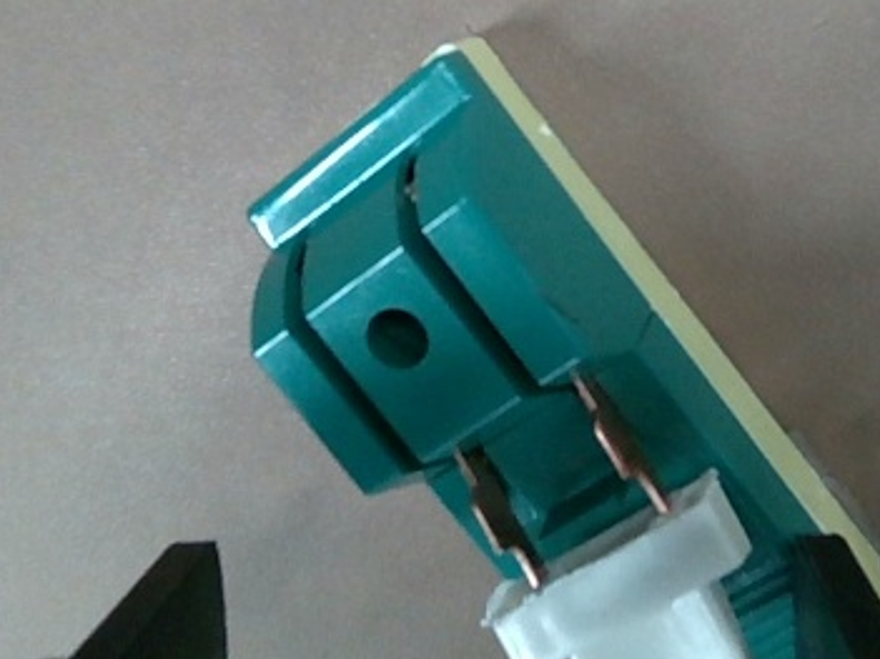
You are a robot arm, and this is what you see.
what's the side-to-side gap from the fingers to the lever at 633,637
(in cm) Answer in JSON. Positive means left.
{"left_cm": -1.9}
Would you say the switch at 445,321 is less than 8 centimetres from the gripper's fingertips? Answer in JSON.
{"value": true}
